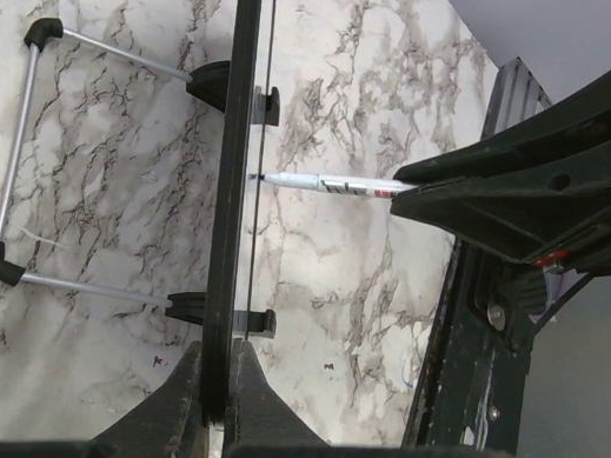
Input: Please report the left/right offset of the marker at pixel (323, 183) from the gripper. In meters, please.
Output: right 0.050
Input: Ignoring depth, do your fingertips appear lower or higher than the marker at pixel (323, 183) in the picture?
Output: lower
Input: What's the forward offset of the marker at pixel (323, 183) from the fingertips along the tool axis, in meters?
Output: 0.140
